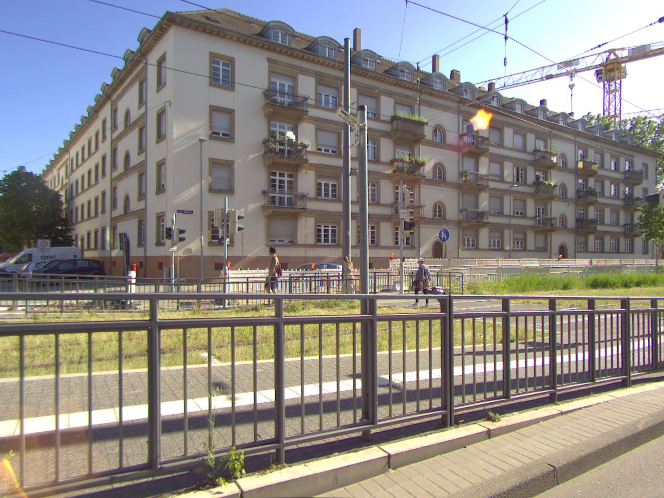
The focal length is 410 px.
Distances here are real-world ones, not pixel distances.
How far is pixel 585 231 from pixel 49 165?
75.0 metres

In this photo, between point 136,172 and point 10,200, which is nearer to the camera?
point 136,172

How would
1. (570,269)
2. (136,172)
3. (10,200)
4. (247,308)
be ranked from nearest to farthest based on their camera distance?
1. (247,308)
2. (570,269)
3. (136,172)
4. (10,200)

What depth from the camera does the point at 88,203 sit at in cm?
4104

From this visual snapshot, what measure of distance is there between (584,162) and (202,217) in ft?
146

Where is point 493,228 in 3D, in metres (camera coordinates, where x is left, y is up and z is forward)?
(-15.35, 1.83, 39.88)

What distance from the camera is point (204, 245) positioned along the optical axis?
24.6 m

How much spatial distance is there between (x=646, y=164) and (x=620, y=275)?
4344 centimetres

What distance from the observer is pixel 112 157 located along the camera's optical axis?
1333 inches

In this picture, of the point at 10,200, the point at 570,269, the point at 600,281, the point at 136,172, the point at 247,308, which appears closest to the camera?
the point at 247,308

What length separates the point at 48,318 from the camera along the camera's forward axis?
875cm

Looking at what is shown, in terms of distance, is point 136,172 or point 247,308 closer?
point 247,308

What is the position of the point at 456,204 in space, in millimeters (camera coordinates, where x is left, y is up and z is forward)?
(-10901, 3744, 36717)

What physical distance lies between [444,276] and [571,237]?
34.5 meters

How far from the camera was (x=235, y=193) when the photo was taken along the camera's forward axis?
84.2 feet

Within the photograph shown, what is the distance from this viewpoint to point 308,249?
28537mm

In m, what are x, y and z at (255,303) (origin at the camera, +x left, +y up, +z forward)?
(2.25, -1.55, 11.85)

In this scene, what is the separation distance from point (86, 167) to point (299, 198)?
2810cm

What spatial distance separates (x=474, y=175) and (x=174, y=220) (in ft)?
88.7

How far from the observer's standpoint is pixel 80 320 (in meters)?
8.84

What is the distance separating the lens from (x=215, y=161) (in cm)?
2518

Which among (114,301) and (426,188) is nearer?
(114,301)

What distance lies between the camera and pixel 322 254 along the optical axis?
29.2 meters
